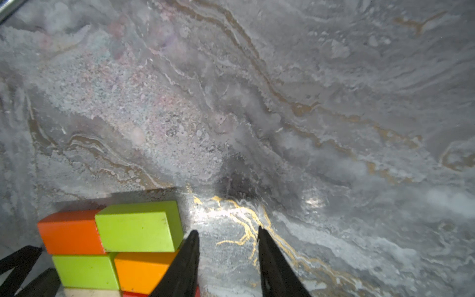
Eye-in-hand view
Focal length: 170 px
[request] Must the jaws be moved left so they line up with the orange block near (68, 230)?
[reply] Yes.
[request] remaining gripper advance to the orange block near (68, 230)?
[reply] About 25 mm along the axis.
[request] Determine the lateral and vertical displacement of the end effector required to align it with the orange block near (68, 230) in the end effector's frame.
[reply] You'd move 127 mm left and 26 mm down.
